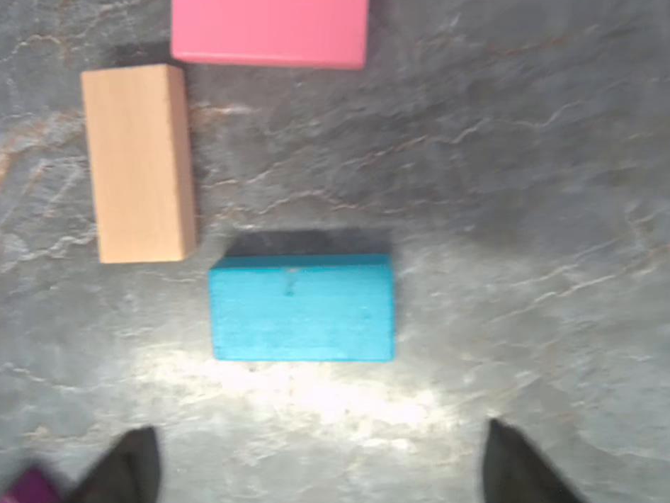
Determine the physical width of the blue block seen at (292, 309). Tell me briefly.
About 32 mm across.
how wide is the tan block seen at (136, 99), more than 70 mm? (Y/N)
N
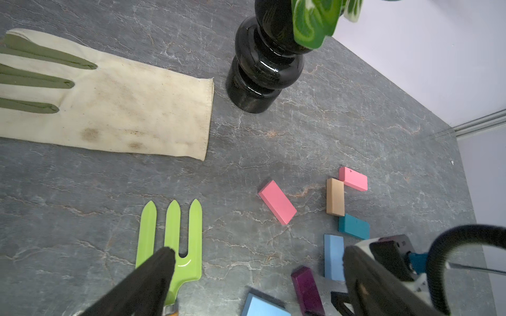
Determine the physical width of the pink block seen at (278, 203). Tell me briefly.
About 31 mm across.
